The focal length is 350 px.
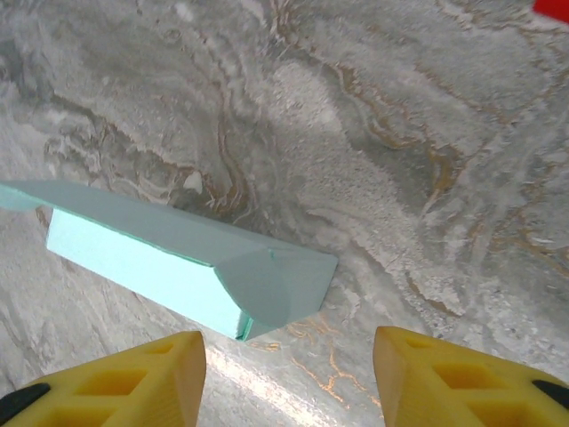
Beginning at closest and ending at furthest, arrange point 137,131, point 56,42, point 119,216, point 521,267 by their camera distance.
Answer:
1. point 119,216
2. point 521,267
3. point 137,131
4. point 56,42

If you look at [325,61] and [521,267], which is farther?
[325,61]

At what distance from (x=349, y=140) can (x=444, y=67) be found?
3.13 inches

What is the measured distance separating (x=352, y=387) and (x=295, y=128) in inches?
7.47

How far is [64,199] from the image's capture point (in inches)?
7.02

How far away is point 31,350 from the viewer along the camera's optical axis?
352 millimetres

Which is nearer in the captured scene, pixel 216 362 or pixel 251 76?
pixel 216 362

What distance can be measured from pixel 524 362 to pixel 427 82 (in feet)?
0.601

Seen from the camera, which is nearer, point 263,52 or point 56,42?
point 263,52

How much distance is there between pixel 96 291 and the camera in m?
0.329

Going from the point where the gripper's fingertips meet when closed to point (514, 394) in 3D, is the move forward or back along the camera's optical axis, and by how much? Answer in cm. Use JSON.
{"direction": "back", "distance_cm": 3.5}

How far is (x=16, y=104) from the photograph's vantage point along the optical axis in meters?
0.438

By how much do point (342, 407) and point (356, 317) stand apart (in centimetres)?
5.9

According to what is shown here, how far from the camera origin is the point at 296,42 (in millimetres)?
286

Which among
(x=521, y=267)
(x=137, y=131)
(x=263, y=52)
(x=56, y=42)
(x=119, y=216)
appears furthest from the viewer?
(x=56, y=42)

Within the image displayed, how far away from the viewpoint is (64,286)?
1.140ft

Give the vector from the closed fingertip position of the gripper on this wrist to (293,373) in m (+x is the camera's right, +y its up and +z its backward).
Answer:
(0.005, -0.076, -0.149)

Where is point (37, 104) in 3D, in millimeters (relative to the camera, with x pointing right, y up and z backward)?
(-302, 133, -419)

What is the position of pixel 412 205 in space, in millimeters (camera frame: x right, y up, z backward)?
(84, 5, -229)

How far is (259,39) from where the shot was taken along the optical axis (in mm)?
301

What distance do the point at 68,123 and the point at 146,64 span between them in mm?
120

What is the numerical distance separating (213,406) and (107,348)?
12.1 cm

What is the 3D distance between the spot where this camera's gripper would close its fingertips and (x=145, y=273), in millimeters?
107

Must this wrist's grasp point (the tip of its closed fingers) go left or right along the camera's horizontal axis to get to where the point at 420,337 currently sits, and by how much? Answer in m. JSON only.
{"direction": "right", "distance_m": 0.032}

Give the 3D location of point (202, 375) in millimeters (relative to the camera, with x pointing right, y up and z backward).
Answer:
(-22, -43, -92)

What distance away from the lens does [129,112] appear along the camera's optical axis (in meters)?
0.352

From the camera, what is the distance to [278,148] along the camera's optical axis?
0.906 feet
